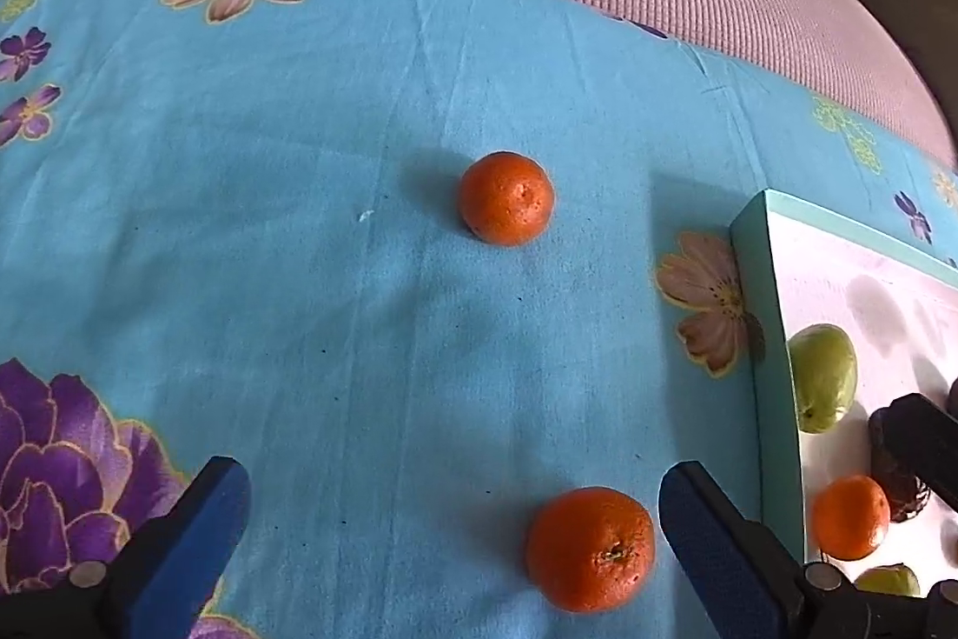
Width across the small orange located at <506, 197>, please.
approximately 3.6 centimeters
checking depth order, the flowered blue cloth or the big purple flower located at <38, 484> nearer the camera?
the big purple flower
